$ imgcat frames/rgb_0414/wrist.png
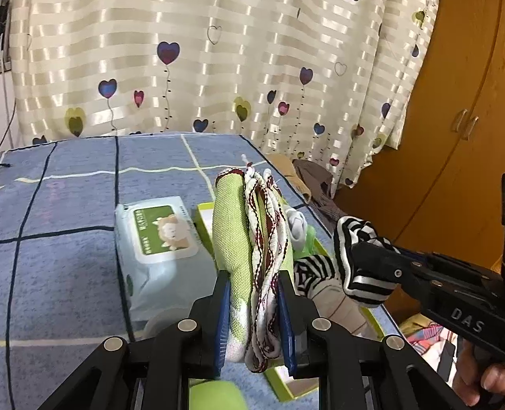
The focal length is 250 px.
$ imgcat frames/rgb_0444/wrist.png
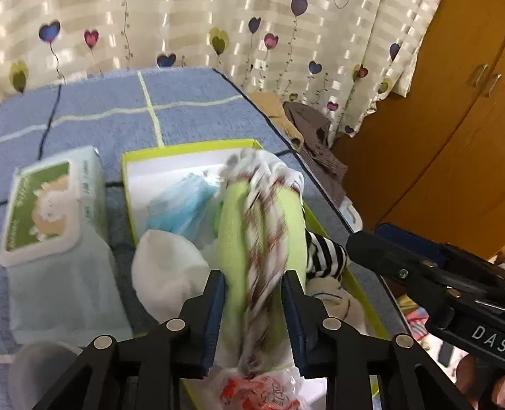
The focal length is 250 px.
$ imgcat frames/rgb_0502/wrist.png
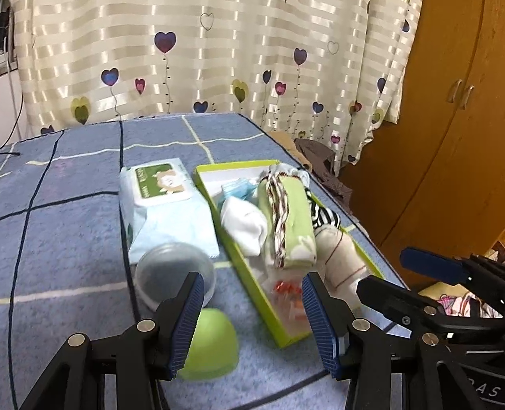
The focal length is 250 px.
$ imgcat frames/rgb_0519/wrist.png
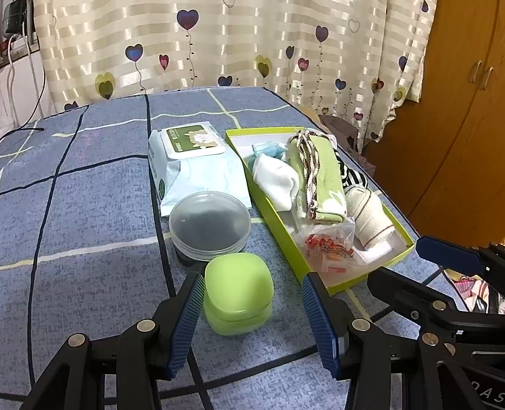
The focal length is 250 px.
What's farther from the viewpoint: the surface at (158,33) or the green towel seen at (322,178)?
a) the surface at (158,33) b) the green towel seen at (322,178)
a
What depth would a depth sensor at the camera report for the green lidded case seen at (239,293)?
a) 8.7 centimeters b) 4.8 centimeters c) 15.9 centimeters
c
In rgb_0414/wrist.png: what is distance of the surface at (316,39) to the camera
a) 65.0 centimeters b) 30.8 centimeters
a
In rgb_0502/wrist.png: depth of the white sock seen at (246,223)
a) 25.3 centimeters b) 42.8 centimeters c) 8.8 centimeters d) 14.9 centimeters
a
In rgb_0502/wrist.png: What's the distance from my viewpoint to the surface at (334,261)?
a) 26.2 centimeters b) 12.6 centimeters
a
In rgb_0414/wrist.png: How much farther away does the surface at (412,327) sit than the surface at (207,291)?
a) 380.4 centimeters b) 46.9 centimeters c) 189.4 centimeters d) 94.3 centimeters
b
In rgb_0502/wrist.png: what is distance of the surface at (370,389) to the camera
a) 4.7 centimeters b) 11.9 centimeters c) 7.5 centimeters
a
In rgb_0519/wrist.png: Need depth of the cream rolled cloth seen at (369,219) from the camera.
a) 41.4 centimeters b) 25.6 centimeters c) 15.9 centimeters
b
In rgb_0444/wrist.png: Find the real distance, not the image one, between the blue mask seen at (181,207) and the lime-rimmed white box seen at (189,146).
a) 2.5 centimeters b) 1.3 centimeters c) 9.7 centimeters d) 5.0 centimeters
c
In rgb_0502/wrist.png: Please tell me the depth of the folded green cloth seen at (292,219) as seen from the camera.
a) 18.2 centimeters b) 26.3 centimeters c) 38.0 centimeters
b
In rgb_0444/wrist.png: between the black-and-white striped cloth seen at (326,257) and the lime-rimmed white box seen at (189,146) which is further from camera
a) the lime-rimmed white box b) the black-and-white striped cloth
a
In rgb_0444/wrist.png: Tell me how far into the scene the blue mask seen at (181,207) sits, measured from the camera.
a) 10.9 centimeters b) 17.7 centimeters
b
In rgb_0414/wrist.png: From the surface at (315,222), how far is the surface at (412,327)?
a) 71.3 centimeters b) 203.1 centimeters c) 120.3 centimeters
a
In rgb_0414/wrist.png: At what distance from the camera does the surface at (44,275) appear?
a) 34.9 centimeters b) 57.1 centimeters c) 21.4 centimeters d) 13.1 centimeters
c
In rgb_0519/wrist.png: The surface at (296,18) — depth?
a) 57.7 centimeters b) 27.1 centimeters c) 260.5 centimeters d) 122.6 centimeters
a
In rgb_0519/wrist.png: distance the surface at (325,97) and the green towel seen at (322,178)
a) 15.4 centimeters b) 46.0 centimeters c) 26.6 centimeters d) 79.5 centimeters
d
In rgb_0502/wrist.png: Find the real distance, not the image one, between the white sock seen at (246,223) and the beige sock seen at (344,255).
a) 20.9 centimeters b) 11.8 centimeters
b
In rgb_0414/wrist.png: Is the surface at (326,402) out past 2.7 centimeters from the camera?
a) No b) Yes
b
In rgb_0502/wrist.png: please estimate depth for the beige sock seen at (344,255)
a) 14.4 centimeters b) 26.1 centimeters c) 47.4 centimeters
b
